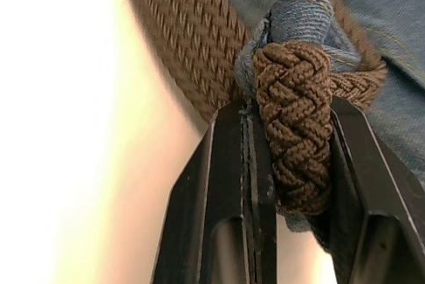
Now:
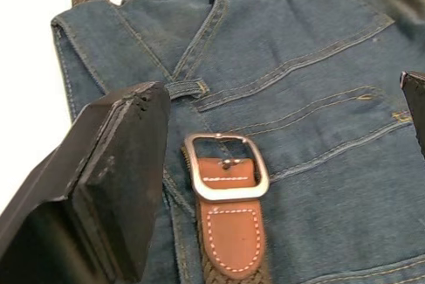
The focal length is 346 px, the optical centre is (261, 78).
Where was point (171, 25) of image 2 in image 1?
out of view
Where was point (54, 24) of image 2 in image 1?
out of view
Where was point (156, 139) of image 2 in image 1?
on the gripper
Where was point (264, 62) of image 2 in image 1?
out of view
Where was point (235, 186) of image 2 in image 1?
out of view
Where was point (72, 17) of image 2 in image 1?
out of view
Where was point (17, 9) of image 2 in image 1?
out of view
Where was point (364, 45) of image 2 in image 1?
out of view
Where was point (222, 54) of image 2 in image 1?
out of view
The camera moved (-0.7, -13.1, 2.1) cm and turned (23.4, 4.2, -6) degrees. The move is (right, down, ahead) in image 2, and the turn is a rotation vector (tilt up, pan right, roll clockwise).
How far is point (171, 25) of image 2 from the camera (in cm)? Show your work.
In image 1: out of view, so can't triangulate
Depth ≈ 28.2 cm
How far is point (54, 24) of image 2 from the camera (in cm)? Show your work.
In image 1: out of view, so can't triangulate
Depth ≈ 26.6 cm
